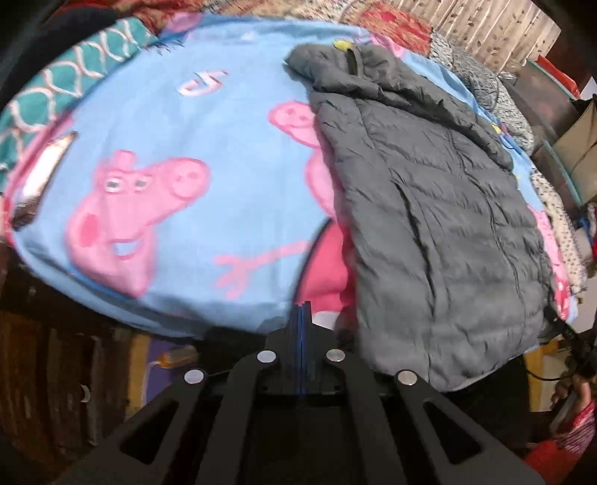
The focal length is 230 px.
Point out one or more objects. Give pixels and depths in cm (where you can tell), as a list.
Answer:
- teal patterned cloth (59, 85)
- blue blanket (224, 104): 23.7 cm
- grey quilted jacket (440, 224): 19.9 cm

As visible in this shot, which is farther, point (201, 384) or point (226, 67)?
point (226, 67)

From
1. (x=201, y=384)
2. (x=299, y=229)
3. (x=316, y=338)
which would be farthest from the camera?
(x=299, y=229)

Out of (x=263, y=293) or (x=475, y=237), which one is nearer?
(x=263, y=293)

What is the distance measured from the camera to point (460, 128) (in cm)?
27.5

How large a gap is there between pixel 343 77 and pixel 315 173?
0.601ft

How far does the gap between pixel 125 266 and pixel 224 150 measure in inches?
5.53

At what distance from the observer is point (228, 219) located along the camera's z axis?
171 mm

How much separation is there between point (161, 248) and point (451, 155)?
38.9cm

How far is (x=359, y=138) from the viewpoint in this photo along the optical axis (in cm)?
22.5

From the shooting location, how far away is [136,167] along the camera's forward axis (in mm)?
179

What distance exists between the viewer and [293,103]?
25.8 cm

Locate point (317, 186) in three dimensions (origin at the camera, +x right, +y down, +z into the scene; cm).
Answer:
(1.6, -6.1, 20.1)

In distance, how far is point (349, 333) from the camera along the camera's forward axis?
0.161 m

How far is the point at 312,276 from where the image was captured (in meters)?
0.165

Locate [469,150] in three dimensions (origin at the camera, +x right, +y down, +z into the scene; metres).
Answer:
(0.279, -0.169, 0.270)

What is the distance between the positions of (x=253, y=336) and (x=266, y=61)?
1.519ft

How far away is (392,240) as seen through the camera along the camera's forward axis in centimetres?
17.6
